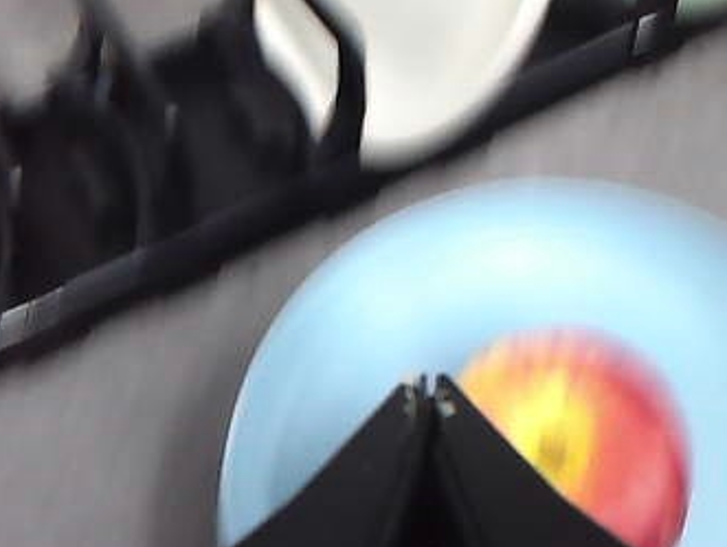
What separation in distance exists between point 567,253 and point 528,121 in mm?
78

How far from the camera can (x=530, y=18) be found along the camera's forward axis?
29.7 cm

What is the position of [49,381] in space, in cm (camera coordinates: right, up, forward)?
(-10.9, -3.7, 36.1)

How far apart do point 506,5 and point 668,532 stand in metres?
0.166

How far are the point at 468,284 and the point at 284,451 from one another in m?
0.088

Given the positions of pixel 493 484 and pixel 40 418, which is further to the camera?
pixel 40 418

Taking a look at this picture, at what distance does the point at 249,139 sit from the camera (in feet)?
1.317

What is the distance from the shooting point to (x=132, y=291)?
0.361 metres

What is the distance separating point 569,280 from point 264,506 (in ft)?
0.436

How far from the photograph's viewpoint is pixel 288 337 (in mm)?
332

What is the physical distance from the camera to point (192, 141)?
16.03 inches

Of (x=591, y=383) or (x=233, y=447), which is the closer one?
(x=591, y=383)

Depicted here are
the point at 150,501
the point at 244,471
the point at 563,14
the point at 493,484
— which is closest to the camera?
the point at 493,484

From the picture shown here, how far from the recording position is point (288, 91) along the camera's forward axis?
0.403 metres

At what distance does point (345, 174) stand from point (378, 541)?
0.289 meters

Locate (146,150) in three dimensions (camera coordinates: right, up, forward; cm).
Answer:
(-8.7, 4.9, 40.2)

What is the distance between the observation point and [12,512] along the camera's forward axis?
33.3 cm

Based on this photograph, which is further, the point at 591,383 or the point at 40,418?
the point at 40,418

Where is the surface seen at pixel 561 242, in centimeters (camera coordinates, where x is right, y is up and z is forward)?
(7.2, 1.1, 36.0)

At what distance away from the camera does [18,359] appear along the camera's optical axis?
35.5 cm

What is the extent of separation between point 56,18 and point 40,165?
0.113 metres

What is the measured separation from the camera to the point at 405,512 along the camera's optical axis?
0.105 metres

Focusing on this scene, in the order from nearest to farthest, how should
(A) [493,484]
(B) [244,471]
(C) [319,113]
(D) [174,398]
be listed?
(A) [493,484] → (B) [244,471] → (D) [174,398] → (C) [319,113]
